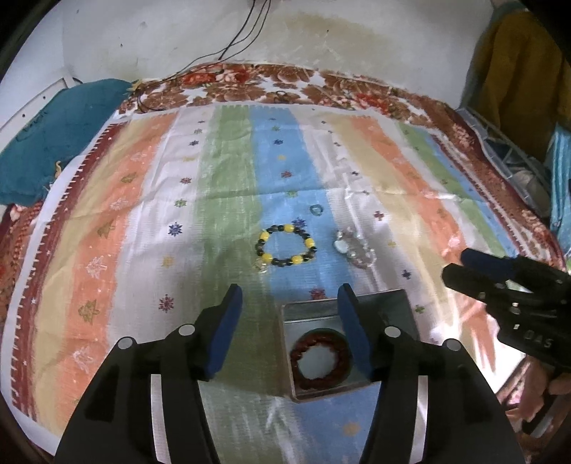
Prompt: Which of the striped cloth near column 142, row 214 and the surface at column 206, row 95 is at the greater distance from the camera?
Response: the surface at column 206, row 95

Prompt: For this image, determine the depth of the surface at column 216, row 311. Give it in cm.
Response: approximately 9.4cm

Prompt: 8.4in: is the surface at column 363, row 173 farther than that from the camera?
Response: yes

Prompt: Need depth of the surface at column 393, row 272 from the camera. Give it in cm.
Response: approximately 29.6cm

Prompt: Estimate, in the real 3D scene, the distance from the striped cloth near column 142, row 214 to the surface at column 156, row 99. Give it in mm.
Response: approximately 560mm

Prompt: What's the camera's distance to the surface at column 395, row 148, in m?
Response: approximately 0.555m

